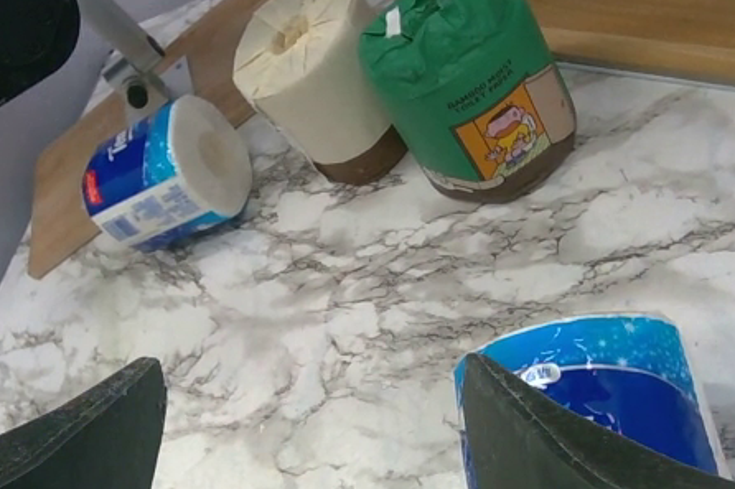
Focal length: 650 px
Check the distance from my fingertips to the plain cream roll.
33.8 cm
